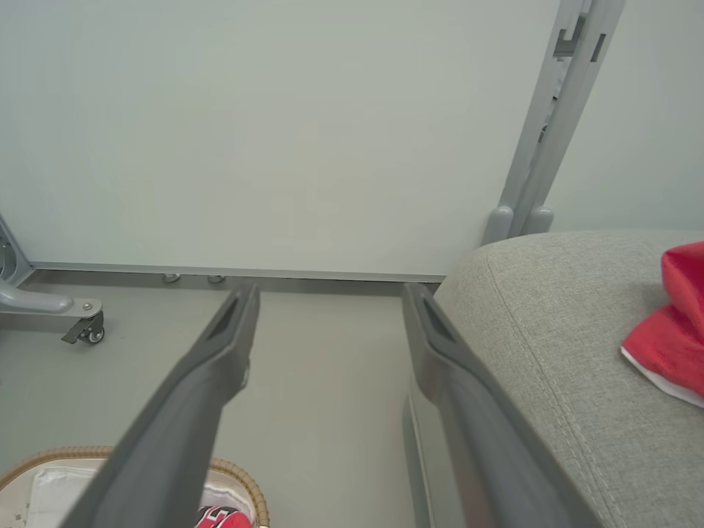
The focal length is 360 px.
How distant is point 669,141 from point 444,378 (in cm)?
71.6

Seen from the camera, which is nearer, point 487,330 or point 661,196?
point 487,330

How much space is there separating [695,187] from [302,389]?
735mm

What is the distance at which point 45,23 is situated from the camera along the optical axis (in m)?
0.45

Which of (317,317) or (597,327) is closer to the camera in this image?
(597,327)

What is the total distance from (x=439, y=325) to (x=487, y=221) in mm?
618

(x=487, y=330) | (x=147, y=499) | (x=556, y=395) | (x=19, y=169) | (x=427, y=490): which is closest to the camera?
(x=147, y=499)

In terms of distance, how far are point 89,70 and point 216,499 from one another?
0.60 metres

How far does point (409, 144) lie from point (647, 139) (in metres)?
0.36

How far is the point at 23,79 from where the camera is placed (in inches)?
19.12

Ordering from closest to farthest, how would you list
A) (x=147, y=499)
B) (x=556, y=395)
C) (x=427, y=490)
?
(x=147, y=499)
(x=556, y=395)
(x=427, y=490)

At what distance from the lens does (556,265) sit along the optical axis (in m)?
0.33

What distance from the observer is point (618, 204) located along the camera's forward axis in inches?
25.42

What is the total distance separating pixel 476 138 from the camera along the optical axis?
57.4 cm

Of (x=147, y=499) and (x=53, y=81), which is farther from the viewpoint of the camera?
(x=53, y=81)

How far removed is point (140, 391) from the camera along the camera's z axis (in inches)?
22.47

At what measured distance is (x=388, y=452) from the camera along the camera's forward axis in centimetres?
52.7

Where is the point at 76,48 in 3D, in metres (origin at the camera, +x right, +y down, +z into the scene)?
(-0.395, -0.311, 0.467)

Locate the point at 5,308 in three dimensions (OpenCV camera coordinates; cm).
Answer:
(-63.3, 8.2, 58.5)

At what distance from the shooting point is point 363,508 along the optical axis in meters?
0.47

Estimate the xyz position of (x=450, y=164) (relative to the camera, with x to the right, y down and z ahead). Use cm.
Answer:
(15.8, -16.0, 59.8)

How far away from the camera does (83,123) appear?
1.745 feet

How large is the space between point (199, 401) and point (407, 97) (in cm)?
54.9
